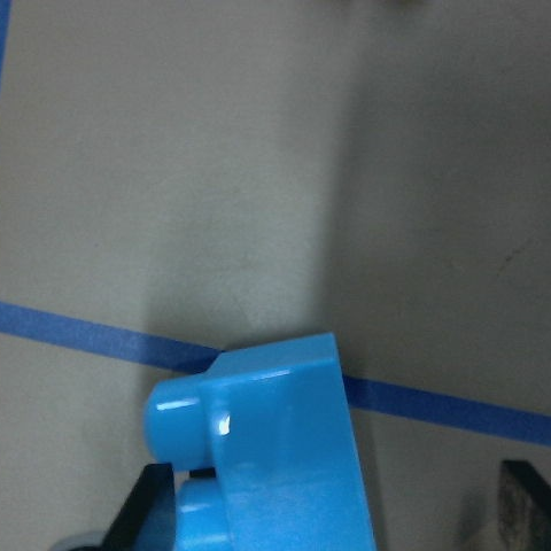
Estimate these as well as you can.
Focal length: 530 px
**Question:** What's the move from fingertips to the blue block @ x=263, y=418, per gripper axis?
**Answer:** 0.021 meters left, then 0.025 meters up, then 0.024 meters back

